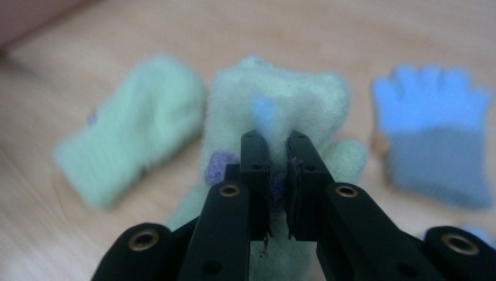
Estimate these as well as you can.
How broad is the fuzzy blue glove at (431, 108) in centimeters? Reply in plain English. The breadth of the fuzzy blue glove at (431, 108) is about 6.7 cm.
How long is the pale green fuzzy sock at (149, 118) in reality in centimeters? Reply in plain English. The estimate for the length of the pale green fuzzy sock at (149, 118) is 10.7 cm.
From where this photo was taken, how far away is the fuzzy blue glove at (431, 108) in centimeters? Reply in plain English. Looking through the camera, the fuzzy blue glove at (431, 108) is about 19.5 cm away.
